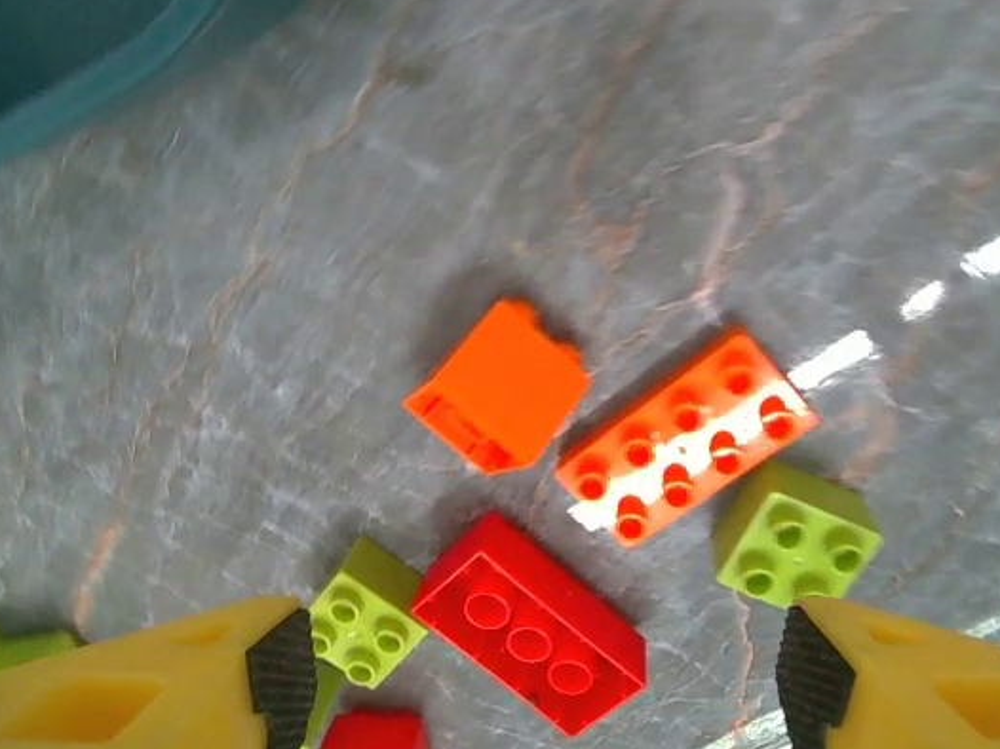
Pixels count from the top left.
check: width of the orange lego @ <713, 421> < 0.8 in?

no

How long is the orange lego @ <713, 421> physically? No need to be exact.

2 in

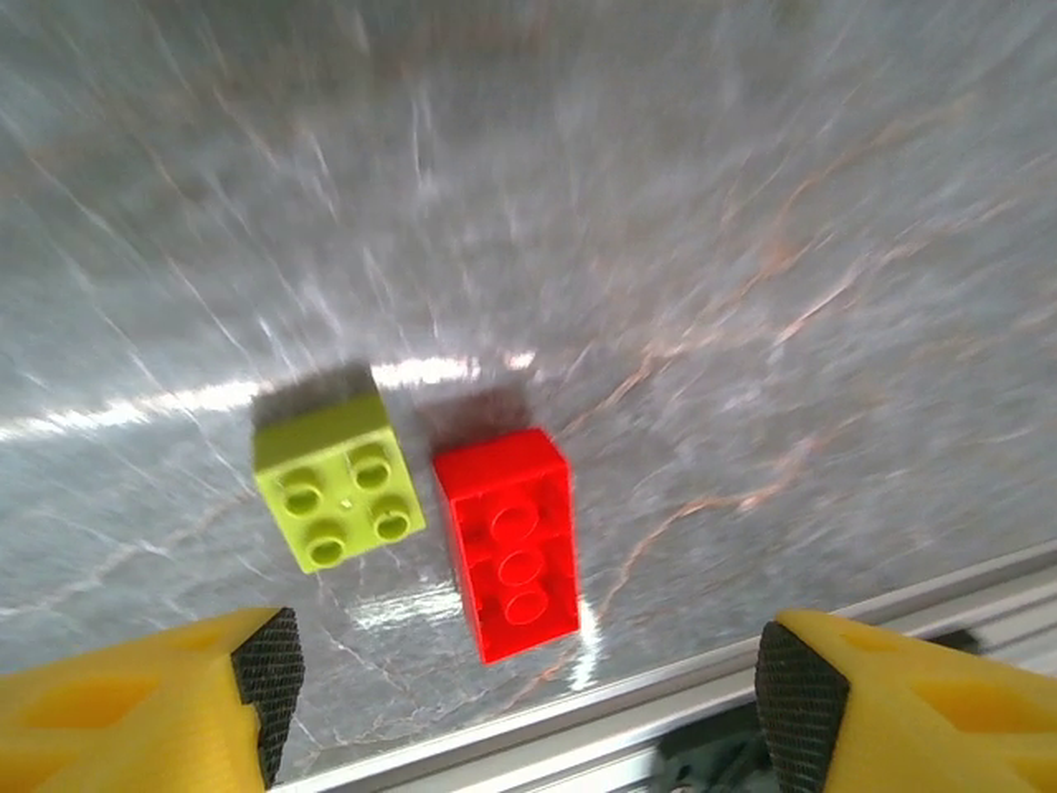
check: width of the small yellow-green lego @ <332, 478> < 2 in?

yes

